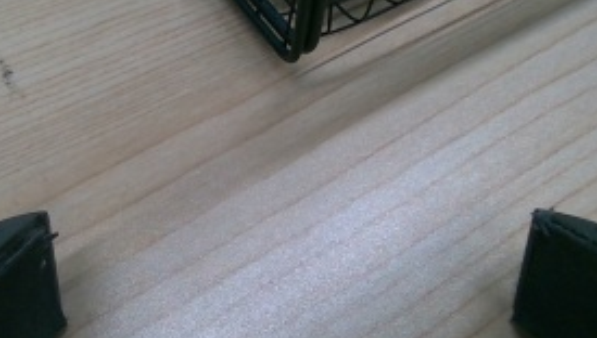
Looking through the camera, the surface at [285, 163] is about 11.5 centimeters away.
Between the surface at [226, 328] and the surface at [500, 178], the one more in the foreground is the surface at [226, 328].
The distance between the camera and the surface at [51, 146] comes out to 11.0 centimeters.
